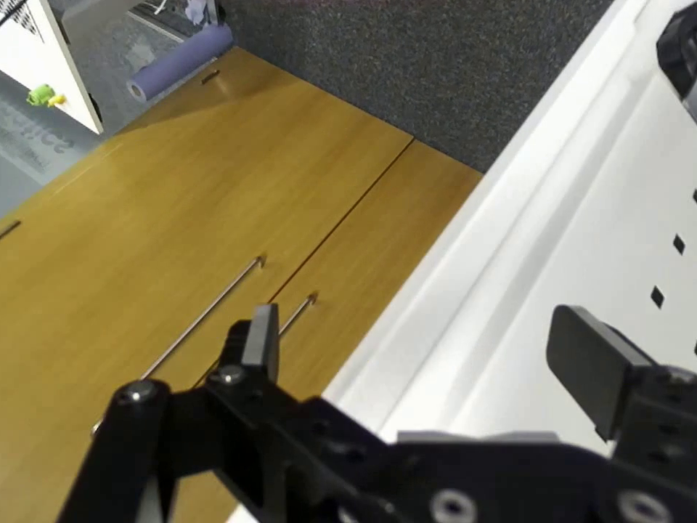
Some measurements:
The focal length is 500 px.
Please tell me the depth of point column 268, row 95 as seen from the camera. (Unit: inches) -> 77.6 in.
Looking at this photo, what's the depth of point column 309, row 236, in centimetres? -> Estimated at 163.6 cm.
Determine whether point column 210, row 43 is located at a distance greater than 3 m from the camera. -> no
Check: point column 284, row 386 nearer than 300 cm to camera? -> yes
